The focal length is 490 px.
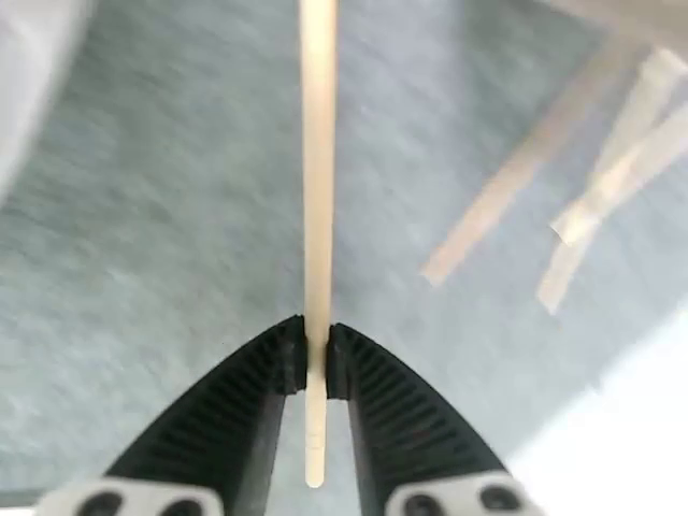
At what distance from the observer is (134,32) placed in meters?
0.18

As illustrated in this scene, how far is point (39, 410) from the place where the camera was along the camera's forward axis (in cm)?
30.6

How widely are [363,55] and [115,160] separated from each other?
120 mm

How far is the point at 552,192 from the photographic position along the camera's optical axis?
1.125ft

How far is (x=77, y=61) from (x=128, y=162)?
4.6 centimetres

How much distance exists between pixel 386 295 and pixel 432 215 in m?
0.07

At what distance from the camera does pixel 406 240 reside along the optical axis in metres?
0.33

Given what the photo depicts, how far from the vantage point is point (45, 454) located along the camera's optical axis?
340mm

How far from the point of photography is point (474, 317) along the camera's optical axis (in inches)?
15.50

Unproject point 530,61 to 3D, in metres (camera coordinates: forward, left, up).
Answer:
(0.266, -0.103, 0.104)

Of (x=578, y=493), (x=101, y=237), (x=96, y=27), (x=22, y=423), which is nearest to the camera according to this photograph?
(x=96, y=27)

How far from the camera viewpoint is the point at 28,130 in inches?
7.51

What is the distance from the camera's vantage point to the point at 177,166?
0.23 metres

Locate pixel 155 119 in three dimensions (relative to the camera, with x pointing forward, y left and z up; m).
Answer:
(0.208, 0.079, 0.057)

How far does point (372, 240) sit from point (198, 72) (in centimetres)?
15.4

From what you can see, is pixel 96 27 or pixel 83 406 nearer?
pixel 96 27

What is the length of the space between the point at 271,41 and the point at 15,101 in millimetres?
100

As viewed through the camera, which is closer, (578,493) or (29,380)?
(29,380)

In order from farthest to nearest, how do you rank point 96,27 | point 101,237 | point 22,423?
point 22,423
point 101,237
point 96,27

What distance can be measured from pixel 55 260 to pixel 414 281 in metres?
0.23

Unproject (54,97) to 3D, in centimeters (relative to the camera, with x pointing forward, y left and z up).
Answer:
(18.7, 10.9, 6.0)

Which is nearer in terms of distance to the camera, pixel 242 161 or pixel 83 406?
pixel 242 161

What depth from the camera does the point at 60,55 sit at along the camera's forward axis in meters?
0.18
